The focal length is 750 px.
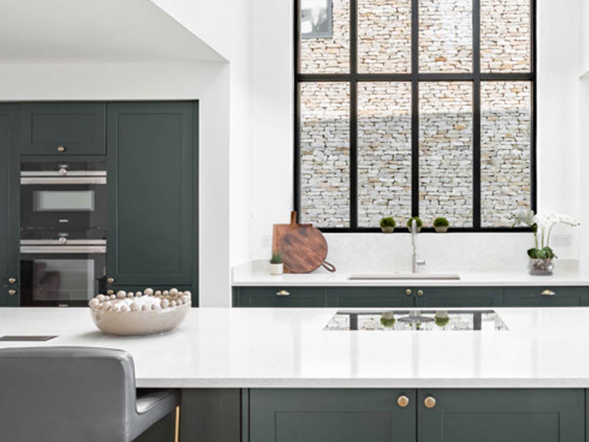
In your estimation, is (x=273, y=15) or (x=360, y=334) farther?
(x=273, y=15)

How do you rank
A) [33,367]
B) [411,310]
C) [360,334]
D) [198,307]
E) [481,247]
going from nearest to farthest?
[33,367] → [360,334] → [411,310] → [198,307] → [481,247]

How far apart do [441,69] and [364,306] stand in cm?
208

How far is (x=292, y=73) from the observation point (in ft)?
19.2

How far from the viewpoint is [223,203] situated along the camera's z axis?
15.8 feet

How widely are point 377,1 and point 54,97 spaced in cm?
265

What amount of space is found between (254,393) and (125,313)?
0.71 meters

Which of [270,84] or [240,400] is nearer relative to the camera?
[240,400]

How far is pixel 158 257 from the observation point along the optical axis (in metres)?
4.84

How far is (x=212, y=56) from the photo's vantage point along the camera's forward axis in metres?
4.64

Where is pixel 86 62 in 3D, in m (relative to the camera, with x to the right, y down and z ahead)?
(-1.33, -1.01, 4.76)

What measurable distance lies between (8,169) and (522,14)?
399cm

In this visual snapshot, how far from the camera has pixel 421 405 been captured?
93.3 inches

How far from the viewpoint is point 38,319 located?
3.46 metres

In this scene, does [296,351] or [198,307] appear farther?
[198,307]

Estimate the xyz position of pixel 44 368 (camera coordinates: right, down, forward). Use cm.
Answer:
(-68, 40, 205)

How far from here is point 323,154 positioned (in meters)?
5.92

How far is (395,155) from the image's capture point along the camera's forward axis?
5.91m

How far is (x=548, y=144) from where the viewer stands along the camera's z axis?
5737 mm

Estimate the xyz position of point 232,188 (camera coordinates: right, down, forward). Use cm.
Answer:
(-41, -21, 492)

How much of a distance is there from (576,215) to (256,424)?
12.8 feet

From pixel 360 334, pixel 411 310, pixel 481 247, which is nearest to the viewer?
pixel 360 334

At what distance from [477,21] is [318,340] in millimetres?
3842
